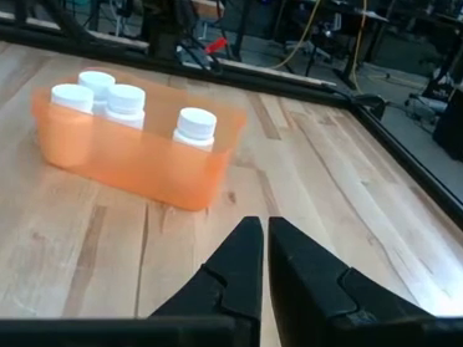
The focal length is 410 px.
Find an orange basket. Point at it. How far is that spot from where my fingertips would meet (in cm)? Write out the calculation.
Where the fingertips would meet: at (271, 238), depth: about 10.9 cm
Orange basket: at (130, 158), depth: about 36.3 cm
Ahead = object depth - fingertip depth = 36.3 - 10.9 = 25.4 cm
Right of the fingertips: about -10.2 cm
Down from the fingertips: about -2.8 cm
Distance = sqrt(ahead^2 + right^2 + down^2) = sqrt(25.4^2 + (-10.2)^2 + (-2.8)^2) = 27.5 cm
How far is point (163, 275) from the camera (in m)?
0.298
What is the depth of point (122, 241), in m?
0.318
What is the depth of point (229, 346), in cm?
3.4
